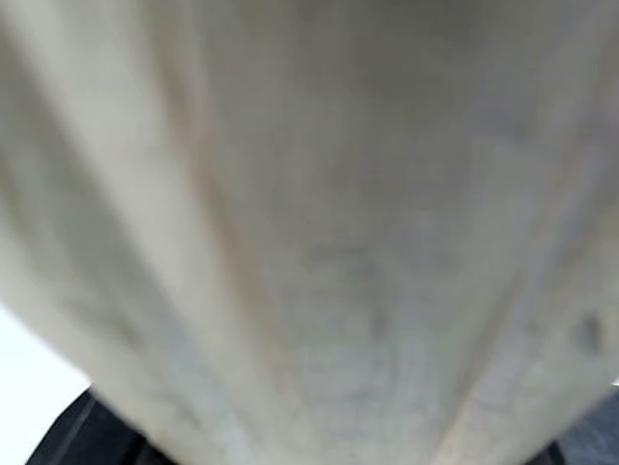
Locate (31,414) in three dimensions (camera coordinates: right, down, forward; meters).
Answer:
(-0.147, 0.097, 0.255)

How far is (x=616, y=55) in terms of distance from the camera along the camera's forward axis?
0.040 m

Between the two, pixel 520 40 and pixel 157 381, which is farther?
pixel 157 381

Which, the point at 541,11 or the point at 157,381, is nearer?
the point at 541,11

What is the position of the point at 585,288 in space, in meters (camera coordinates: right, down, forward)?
(0.031, 0.006, 0.047)

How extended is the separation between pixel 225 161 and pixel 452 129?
22 mm

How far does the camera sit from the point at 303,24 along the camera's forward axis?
0.131ft

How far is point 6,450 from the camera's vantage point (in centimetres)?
23.4

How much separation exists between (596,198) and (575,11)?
0.018 meters

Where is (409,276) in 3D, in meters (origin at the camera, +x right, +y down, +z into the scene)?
(0.011, 0.005, 0.047)

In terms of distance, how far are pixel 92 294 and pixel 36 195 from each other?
0.040 feet

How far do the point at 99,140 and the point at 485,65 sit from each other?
38 millimetres

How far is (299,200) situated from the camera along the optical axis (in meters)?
0.045

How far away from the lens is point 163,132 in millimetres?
47

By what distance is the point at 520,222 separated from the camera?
4.5 centimetres

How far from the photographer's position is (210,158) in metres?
0.046

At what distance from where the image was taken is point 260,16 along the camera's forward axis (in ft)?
0.133

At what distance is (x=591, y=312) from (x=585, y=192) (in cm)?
1.5

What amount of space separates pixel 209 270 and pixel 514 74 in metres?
0.037

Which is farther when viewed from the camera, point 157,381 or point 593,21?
point 157,381

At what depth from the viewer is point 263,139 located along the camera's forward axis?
0.044m
